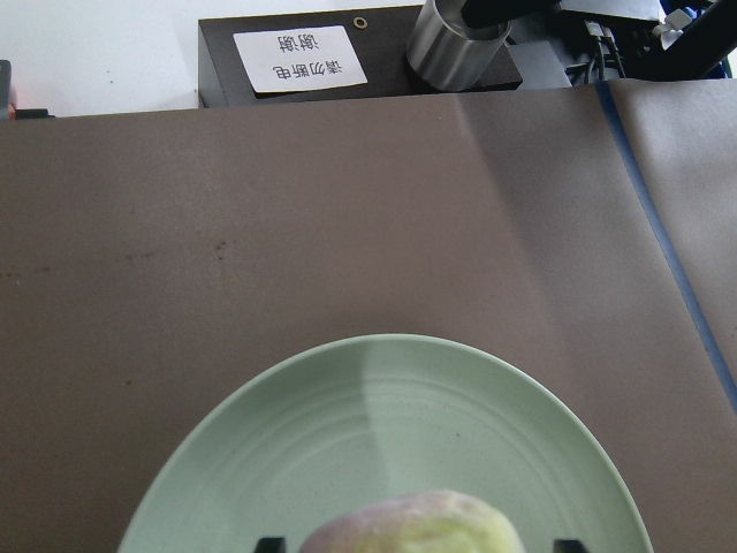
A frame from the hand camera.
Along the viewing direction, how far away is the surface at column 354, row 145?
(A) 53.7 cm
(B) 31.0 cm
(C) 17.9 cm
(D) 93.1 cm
(B) 31.0 cm

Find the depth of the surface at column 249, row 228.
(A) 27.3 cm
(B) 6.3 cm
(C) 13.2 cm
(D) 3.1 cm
(A) 27.3 cm

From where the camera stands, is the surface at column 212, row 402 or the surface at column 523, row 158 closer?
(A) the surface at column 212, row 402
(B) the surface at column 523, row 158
(A) the surface at column 212, row 402

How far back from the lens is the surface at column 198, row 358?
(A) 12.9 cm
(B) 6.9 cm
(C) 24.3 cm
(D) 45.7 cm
(C) 24.3 cm

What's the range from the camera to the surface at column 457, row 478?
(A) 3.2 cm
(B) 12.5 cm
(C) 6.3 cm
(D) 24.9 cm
(D) 24.9 cm

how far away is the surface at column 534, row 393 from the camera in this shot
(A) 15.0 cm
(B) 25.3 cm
(B) 25.3 cm

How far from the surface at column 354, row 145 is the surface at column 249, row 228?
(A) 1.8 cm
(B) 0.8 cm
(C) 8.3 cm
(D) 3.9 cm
(C) 8.3 cm

